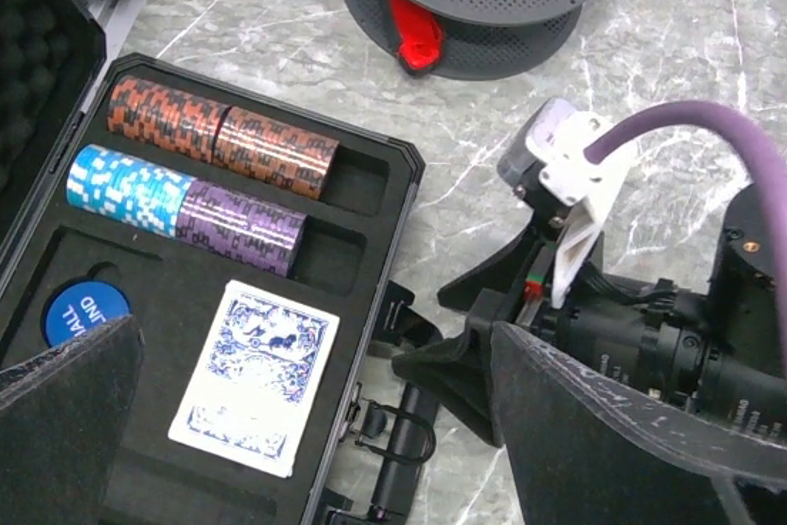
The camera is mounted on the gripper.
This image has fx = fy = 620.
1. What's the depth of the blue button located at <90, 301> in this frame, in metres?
approximately 0.362m
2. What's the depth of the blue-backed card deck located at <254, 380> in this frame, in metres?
approximately 0.331m
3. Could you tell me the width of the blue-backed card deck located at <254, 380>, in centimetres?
approximately 6.5cm
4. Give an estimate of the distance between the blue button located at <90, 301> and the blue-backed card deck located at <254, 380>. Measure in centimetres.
approximately 11.3cm
